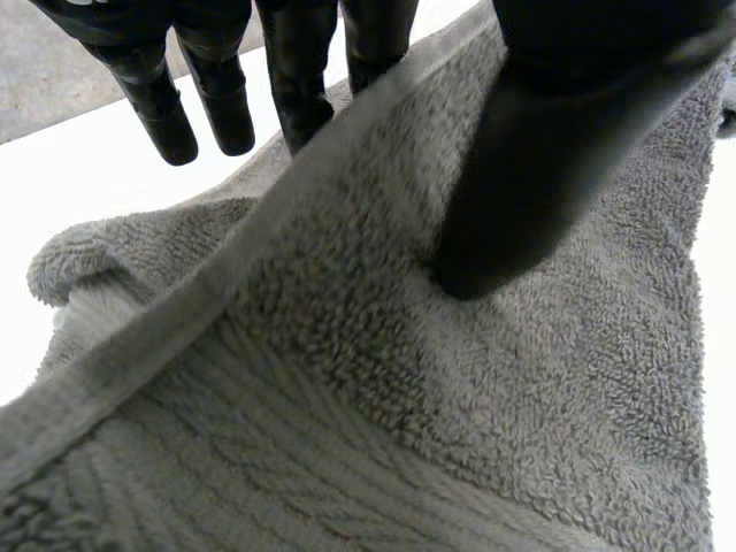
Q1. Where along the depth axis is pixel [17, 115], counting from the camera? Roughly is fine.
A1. The camera is 56 centimetres from pixel [17, 115].

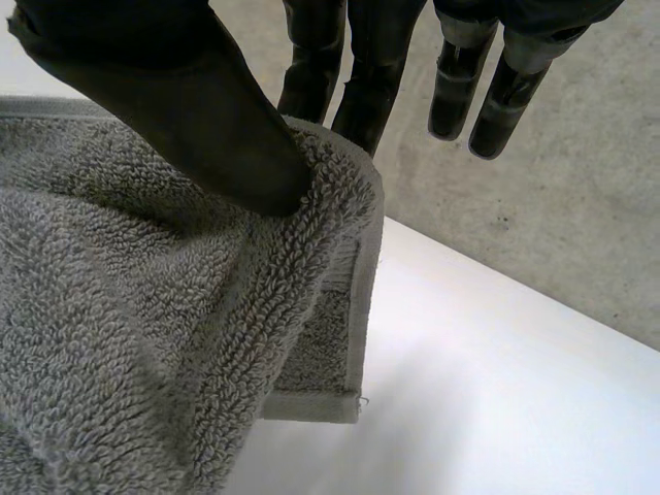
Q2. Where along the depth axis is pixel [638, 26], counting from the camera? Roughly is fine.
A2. The camera is 49 centimetres from pixel [638, 26].

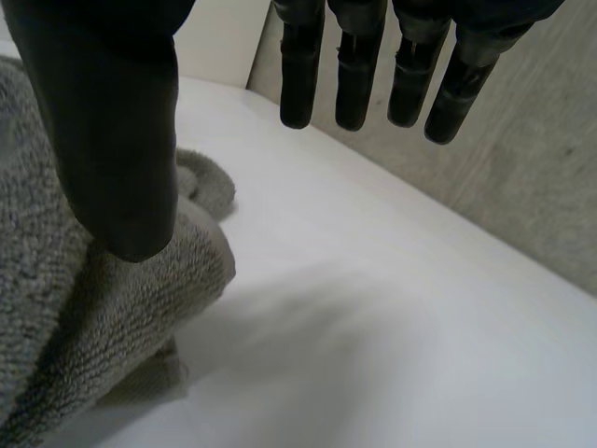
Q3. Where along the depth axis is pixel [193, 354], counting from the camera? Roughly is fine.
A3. The camera is 19 centimetres from pixel [193, 354].

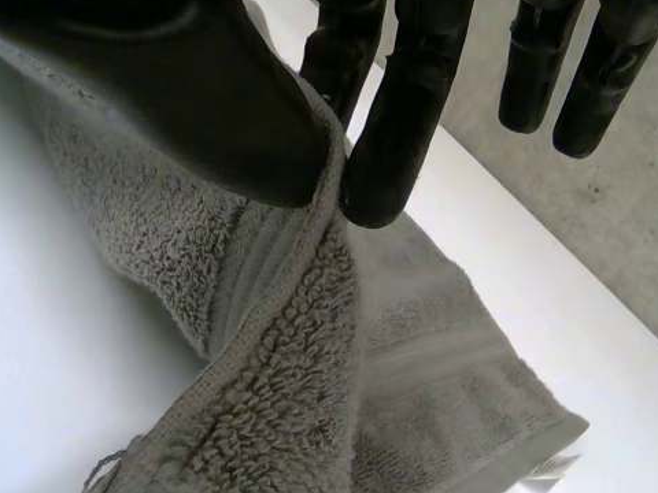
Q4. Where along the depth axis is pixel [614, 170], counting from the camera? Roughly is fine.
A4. The camera is 64 centimetres from pixel [614, 170].

